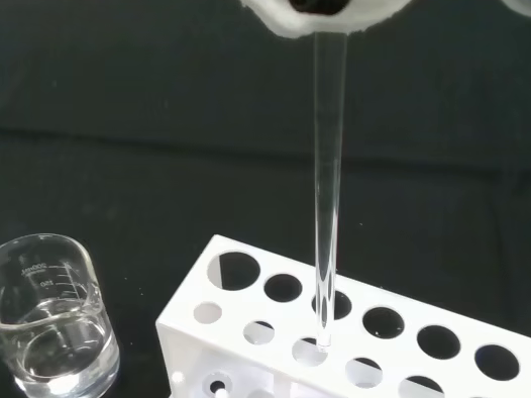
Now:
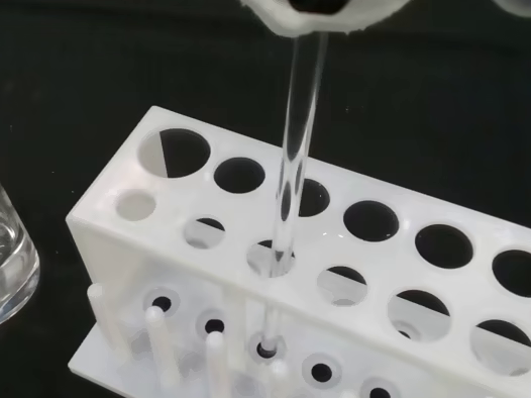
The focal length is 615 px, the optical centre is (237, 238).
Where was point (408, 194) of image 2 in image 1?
[410, 302]
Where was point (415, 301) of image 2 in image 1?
[420, 383]
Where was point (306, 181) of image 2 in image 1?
[336, 292]
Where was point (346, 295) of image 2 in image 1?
[367, 379]
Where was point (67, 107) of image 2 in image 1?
[133, 225]
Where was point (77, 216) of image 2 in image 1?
[163, 321]
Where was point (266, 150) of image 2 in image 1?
[302, 268]
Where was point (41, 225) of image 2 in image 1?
[118, 323]
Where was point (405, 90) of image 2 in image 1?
[407, 207]
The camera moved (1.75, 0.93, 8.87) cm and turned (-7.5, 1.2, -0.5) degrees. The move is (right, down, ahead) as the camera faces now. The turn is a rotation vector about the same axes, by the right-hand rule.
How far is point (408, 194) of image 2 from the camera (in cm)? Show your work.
Same point in image 1: (410, 302)
Lens distortion: small
With the camera's turn undone = (410, 302) rotated by (7.5, -1.2, 0.5) degrees = (395, 223)
Parallax in y = 223 − 194 = 29 px
Pixels from centre = 223 − 238 = -15 px
Depth = (focal length × move down − pixels from centre × move ahead) / parallax = (615 × 0.93 − (-15) × 8.87) / 29 = (571.95 − (-133.05)) / 29 = 705 / 29 = 24.3 cm
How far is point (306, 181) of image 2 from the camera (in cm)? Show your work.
Same point in image 1: (336, 292)
Lens distortion: small
With the camera's turn undone = (336, 292) rotated by (7.5, -1.2, 0.5) degrees = (322, 212)
Parallax in y = 212 − 181 = 31 px
Pixels from centre = 212 − 238 = -26 px
Depth = (focal length × move down − pixels from centre × move ahead) / parallax = (615 × 0.93 − (-26) × 8.87) / 31 = (571.95 − (-230.62)) / 31 = 802.57 / 31 = 25.9 cm
